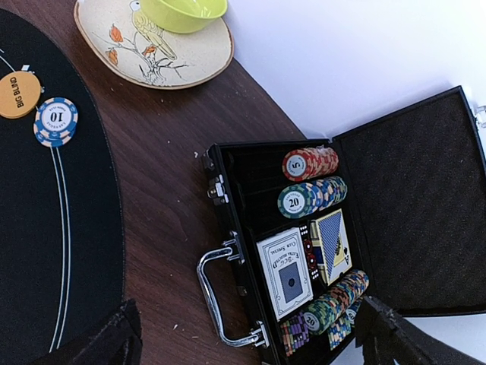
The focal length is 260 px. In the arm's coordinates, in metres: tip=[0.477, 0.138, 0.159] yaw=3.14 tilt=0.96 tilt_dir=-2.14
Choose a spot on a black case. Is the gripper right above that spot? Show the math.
Black case: at (412, 163)
Spot straight below the gripper: (150, 290)
Error right in the picture: about 0.273 m
Error up in the picture: about 0.136 m
Picture right, in the arm's axes = (cos(yaw), sin(yaw)) = (cos(3.14), sin(3.14)) = (-1.000, 0.002)
Picture up, in the arm's axes = (-sin(yaw), cos(yaw)) = (-0.002, -1.000)
Move = error right * picture right + error up * picture up = 0.273 * (-1.000, 0.002) + 0.136 * (-0.002, -1.000) = (-0.273, -0.135) m
Goal = tip + move = (0.477, 0.138) + (-0.273, -0.135) = (0.204, 0.003) m
Distance to move = sqrt((-0.273)^2 + (-0.135)^2) = 0.305 m
Lined up (within 0.02 m)? 0.305 >= 0.02, so no
